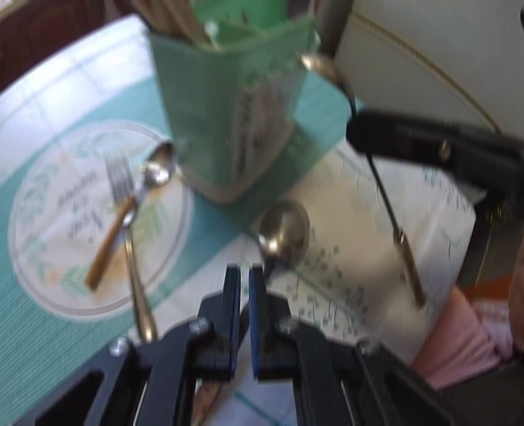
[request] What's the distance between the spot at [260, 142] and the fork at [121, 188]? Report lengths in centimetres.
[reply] Somewhere around 13.1 cm.
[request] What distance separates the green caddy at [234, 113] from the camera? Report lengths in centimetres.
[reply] 13.2 cm.
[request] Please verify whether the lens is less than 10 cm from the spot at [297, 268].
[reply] no
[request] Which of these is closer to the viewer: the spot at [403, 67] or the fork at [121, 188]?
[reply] Should be the fork at [121, 188].
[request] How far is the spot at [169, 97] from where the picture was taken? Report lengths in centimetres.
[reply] It's roughly 13.3 cm from the lens.
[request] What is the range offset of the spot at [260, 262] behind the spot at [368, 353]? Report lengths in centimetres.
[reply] About 13.8 cm further away.
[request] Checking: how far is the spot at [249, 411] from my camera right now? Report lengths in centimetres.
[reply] Around 15.2 cm.
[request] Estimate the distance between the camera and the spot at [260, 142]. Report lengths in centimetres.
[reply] 19.2 cm or so.
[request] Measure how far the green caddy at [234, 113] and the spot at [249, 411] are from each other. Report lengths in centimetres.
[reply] About 20.0 cm apart.
